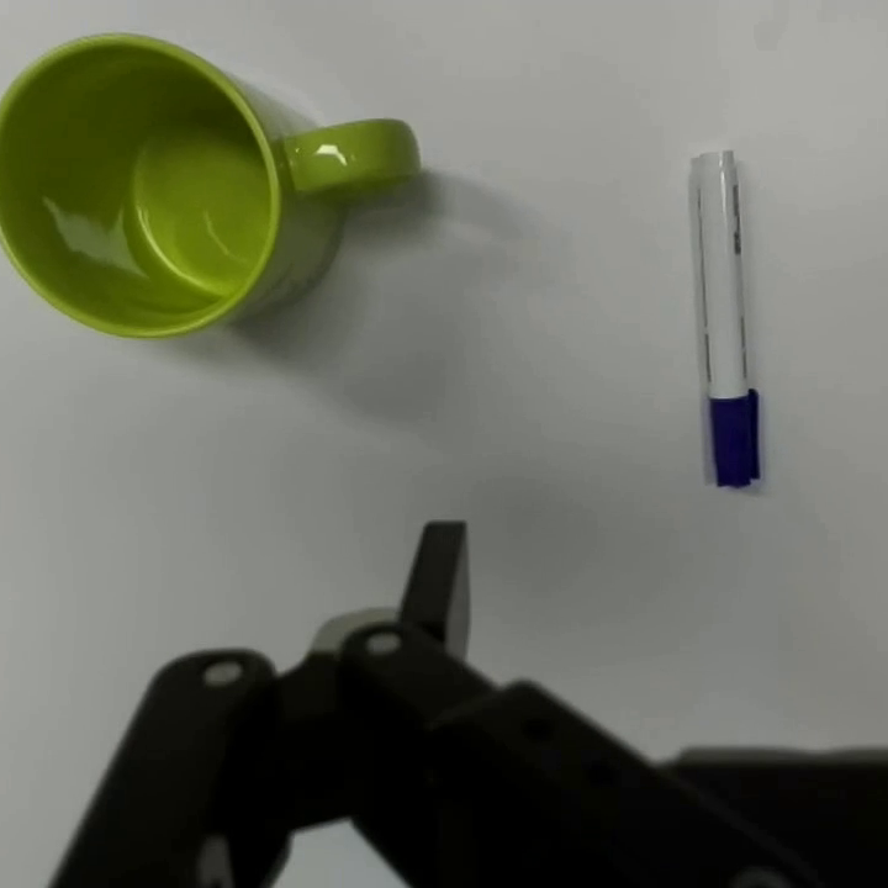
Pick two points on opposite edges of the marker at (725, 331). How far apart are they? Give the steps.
Physical size ≈ 13.1 cm
Opposite edges: (711, 153), (739, 486)
Size in pixels = √((739 - 711)² + (486 - 153)²) = 334 px
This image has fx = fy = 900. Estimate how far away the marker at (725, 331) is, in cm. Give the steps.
Depth = focal length · physical size / size in pixels = 900 · 13.1 / 334 = 35.3 cm
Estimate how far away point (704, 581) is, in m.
0.387
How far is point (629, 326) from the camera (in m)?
0.363
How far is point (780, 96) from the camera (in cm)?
34.3
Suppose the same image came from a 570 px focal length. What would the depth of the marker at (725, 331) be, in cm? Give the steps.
Depth = focal length · physical size / size in pixels = 570 · 13.1 / 334 = 22.4 cm
